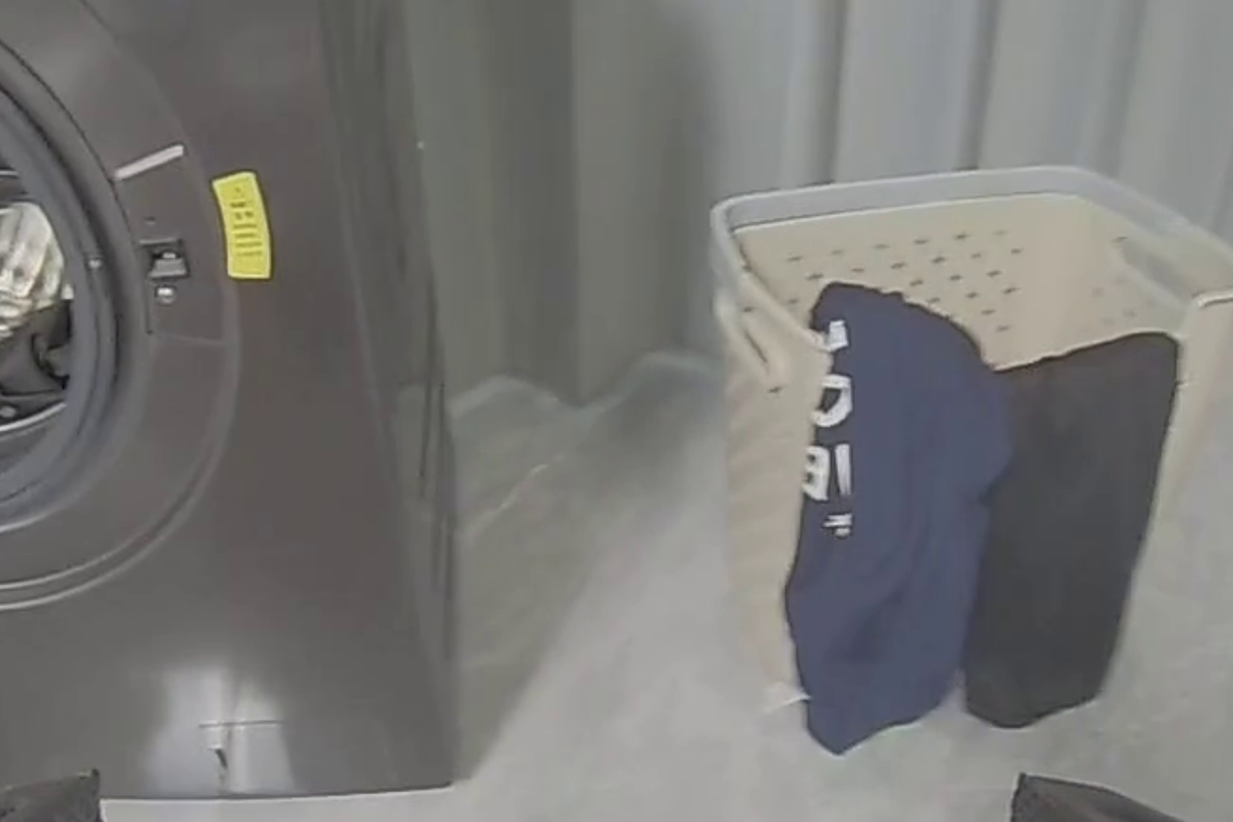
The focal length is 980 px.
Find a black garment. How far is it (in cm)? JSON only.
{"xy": [1087, 414], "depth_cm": 58.0}
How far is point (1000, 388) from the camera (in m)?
0.554
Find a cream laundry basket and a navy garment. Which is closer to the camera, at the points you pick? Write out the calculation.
Cream laundry basket: pixel (1038, 264), depth ≈ 83.7 cm
Navy garment: pixel (898, 465), depth ≈ 53.8 cm
Compare the depths: 53.8 < 83.7
Closer: navy garment
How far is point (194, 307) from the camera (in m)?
0.486
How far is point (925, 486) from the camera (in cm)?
53.5
